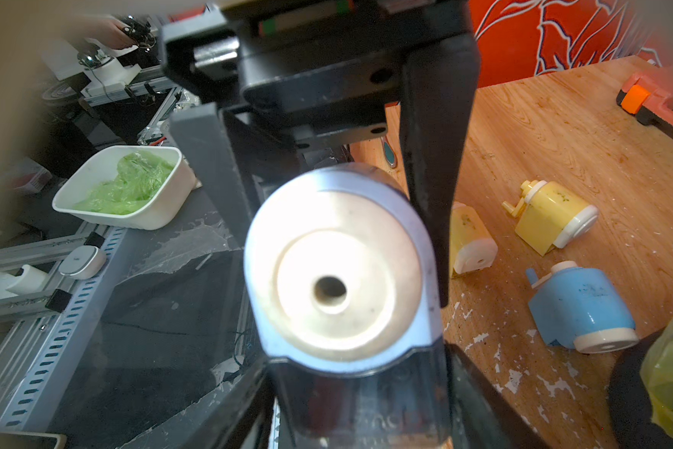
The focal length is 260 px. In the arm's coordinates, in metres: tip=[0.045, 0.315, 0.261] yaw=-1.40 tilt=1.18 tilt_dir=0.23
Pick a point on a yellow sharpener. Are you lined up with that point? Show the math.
Yellow sharpener: at (557, 216)
Going straight down, the gripper lands at: (361, 360)
Error right in the picture ≈ 0.219 m
Error up in the picture ≈ 0.179 m
Picture right, in the arm's axes = (cos(yaw), sin(yaw)) = (cos(-1.40), sin(-1.40)) = (0.170, -0.985)
Picture up, in the arm's axes = (-sin(yaw), cos(yaw)) = (0.985, 0.170)
Move = error right × picture right + error up × picture up = 0.219 × (0.170, -0.985) + 0.179 × (0.985, 0.170) = (0.214, -0.185) m
New position = tip + move = (0.045, 0.315) + (0.214, -0.185) = (0.259, 0.130) m
Length of the move = √(0.214² + (-0.185)²) = 0.283 m
Lined up (within 0.02 m)? 0.283 ≥ 0.02, so no
